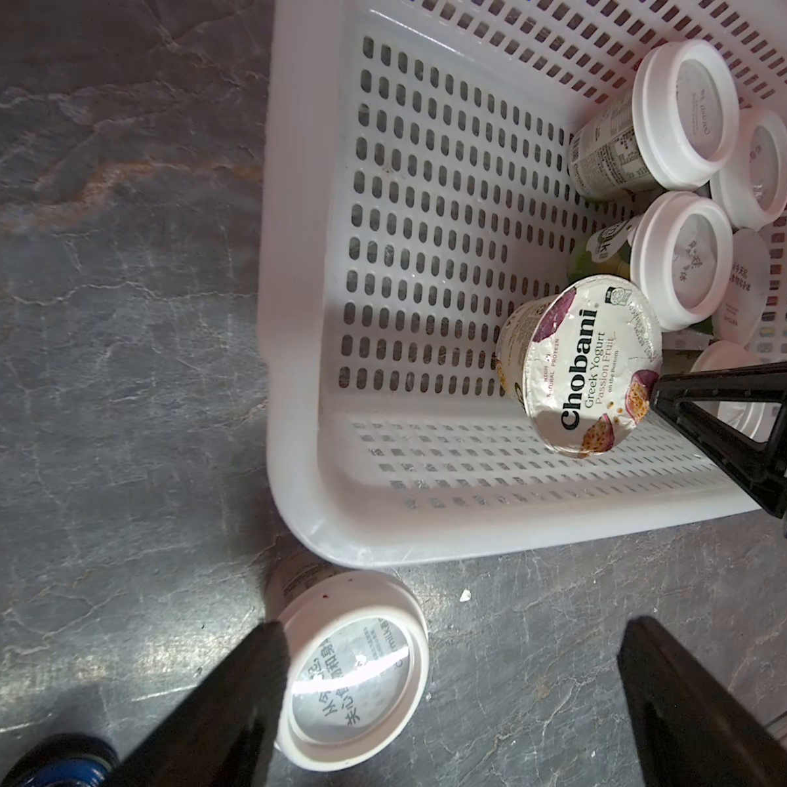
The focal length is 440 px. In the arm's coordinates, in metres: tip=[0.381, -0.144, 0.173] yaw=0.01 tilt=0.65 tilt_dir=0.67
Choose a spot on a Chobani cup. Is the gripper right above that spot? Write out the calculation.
Chobani cup: pixel (580, 340)
Spot straight below the gripper: (367, 544)
Error right in the image ~ 0.135 m
Error up in the image ~ 0.063 m
Image right, in the arm's axes = (cos(yaw), sin(yaw)) = (cos(0.01), sin(0.01)) = (1.000, 0.010)
Image up, in the arm's axes = (-sin(yaw), cos(yaw)) = (-0.010, 1.000)
Move = error right * image right + error up * image up = 0.135 * (1.000, 0.010) + 0.063 * (-0.010, 1.000) = (0.134, 0.064) m
Target = tip + move = (0.381, -0.144) + (0.134, 0.064) = (0.515, -0.080) m
Distance to move = sqrt(0.134**2 + 0.064**2) = 0.148 m
Lined up (within 0.02 m)? 0.148 >= 0.02, so no
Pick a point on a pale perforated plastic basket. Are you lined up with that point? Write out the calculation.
Pale perforated plastic basket: pixel (427, 220)
Spot straight below the gripper: (367, 544)
Error right in the image ~ 0.073 m
Error up in the image ~ 0.126 m
Image right, in the arm's axes = (cos(yaw), sin(yaw)) = (cos(0.01), sin(0.01)) = (1.000, 0.010)
Image up, in the arm's axes = (-sin(yaw), cos(yaw)) = (-0.010, 1.000)
Move = error right * image right + error up * image up = 0.073 * (1.000, 0.010) + 0.126 * (-0.010, 1.000) = (0.072, 0.127) m
Target = tip + move = (0.381, -0.144) + (0.072, 0.127) = (0.453, -0.017) m
Distance to move = sqrt(0.072**2 + 0.127**2) = 0.146 m
Lined up (within 0.02 m)? 0.146 >= 0.02, so no
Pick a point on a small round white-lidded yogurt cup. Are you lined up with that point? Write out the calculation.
Small round white-lidded yogurt cup: pixel (663, 135)
Spot straight below the gripper: (367, 544)
Error right in the image ~ 0.173 m
Error up in the image ~ 0.162 m
Image right, in the arm's axes = (cos(yaw), sin(yaw)) = (cos(0.01), sin(0.01)) = (1.000, 0.010)
Image up, in the arm's axes = (-sin(yaw), cos(yaw)) = (-0.010, 1.000)
Move = error right * image right + error up * image up = 0.173 * (1.000, 0.010) + 0.162 * (-0.010, 1.000) = (0.171, 0.164) m
Target = tip + move = (0.381, -0.144) + (0.171, 0.164) = (0.552, 0.020) m
Distance to move = sqrt(0.171**2 + 0.164**2) = 0.237 m
Lined up (within 0.02 m)? 0.237 >= 0.02, so no
